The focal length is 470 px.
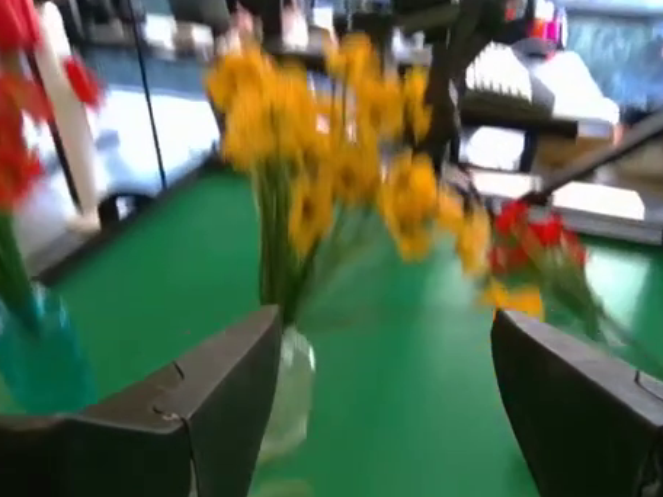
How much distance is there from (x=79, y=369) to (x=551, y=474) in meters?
0.380

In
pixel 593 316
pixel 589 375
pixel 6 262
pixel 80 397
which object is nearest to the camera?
pixel 589 375

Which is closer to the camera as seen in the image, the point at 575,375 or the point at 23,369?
the point at 575,375

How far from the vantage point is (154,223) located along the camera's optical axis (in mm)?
686

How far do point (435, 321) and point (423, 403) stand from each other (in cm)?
11.8

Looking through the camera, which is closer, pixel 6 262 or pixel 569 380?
pixel 569 380

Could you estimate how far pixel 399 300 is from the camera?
560mm

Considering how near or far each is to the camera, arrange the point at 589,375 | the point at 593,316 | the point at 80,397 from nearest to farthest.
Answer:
the point at 589,375 < the point at 80,397 < the point at 593,316

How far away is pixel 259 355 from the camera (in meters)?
0.088

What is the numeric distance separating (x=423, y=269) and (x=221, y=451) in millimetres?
561

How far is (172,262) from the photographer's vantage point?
604 mm

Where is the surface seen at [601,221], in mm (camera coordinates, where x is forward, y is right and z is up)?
(716, 414, 41)

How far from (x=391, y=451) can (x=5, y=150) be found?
13.50 inches

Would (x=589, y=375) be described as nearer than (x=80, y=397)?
Yes

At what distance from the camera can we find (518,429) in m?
0.087

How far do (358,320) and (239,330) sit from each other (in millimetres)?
442

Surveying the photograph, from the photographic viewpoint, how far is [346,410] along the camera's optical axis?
42.3 cm

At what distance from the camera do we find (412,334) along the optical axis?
20.08 inches

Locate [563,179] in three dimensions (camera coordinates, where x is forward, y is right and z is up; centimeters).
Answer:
(64.0, 31.7, 9.4)

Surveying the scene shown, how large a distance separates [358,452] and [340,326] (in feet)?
0.510

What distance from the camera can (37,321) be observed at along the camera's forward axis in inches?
12.90

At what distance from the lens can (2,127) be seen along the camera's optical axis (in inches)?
9.04

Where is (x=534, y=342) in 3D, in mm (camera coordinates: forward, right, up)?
(85, 37, -17)
